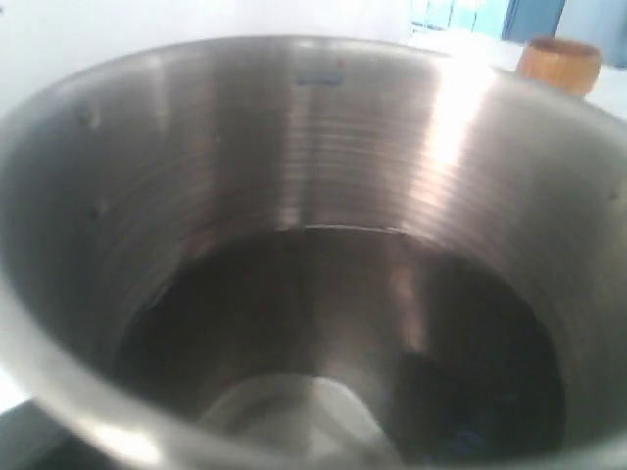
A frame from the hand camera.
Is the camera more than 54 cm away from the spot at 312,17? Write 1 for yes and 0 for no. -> 1
